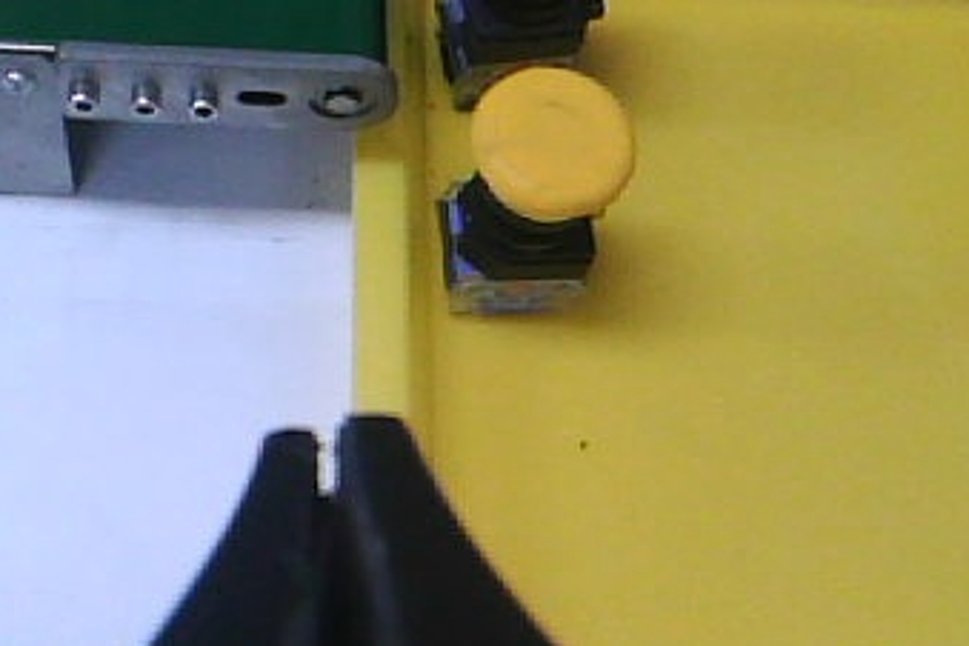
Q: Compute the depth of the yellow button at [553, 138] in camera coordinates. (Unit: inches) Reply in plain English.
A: In this image, the depth of the yellow button at [553, 138] is roughly 12.4 inches.
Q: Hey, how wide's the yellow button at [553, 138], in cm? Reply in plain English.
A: To fit around the yellow button at [553, 138], the fingers should spread 3.6 centimeters.
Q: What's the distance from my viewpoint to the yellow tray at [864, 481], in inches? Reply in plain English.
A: In this image, the depth of the yellow tray at [864, 481] is roughly 14.1 inches.
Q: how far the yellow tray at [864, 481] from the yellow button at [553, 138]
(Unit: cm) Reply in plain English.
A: The distance from the yellow tray at [864, 481] to the yellow button at [553, 138] is 12.9 centimeters.
